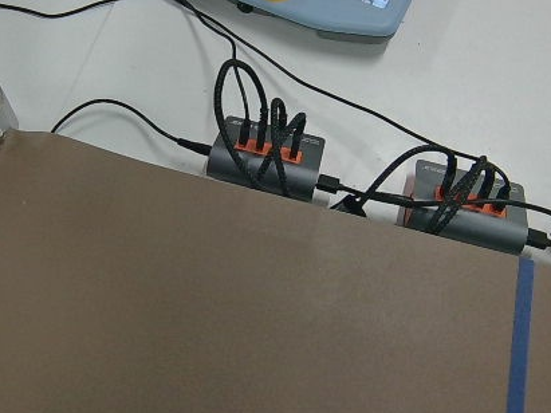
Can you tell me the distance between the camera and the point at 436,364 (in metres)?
0.395

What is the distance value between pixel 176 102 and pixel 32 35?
171 millimetres

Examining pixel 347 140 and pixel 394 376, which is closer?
pixel 394 376

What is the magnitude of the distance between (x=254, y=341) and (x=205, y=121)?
25.6 centimetres

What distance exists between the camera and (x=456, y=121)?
1.977 feet

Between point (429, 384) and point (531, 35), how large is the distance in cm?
42.8

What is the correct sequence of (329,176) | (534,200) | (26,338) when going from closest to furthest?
(26,338), (329,176), (534,200)

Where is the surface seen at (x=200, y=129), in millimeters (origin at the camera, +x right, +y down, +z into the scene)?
(-71, -73, 575)

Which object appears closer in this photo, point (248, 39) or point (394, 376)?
point (394, 376)

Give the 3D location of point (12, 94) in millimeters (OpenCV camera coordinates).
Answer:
(-253, -108, 577)

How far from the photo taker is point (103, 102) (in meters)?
0.580

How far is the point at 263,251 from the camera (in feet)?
1.363

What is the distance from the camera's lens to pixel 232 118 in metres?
0.562

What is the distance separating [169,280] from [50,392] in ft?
0.317

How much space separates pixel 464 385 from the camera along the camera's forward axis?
0.391 m

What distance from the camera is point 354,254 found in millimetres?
420

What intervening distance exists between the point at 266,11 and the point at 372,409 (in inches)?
16.36

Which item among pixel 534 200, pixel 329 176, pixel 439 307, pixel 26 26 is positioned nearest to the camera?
pixel 439 307

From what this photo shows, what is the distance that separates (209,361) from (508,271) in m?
0.205

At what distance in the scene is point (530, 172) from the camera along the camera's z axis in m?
0.585

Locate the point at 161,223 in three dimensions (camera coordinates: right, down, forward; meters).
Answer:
(-0.077, 0.011, 0.417)

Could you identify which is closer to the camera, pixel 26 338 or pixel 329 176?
pixel 26 338

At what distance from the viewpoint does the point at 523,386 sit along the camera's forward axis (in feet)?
1.290
